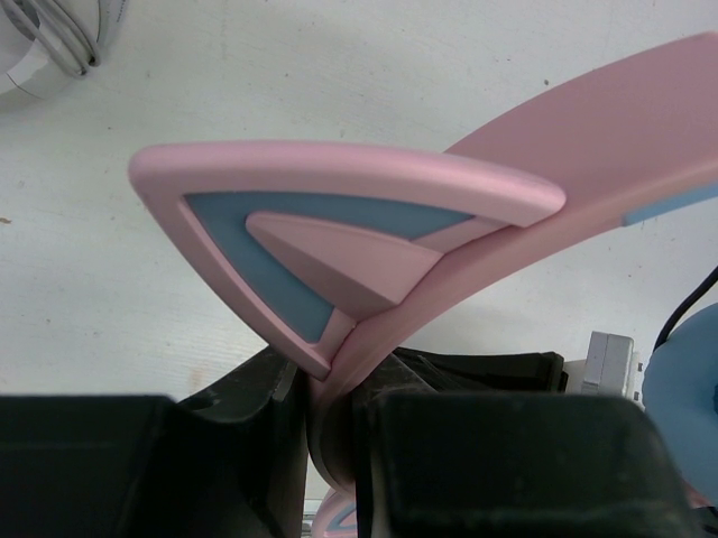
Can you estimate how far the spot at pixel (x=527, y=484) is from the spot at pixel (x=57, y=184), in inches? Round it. Best guess: 15 in.
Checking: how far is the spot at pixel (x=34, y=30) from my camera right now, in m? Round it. Somewhere near 0.25 m.
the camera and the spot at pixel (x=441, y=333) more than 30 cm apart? yes
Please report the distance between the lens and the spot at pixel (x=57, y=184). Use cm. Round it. Its depth is about 33 cm.
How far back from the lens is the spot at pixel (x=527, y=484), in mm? About 30 mm from the camera.
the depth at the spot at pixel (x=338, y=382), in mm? About 91 mm from the camera.
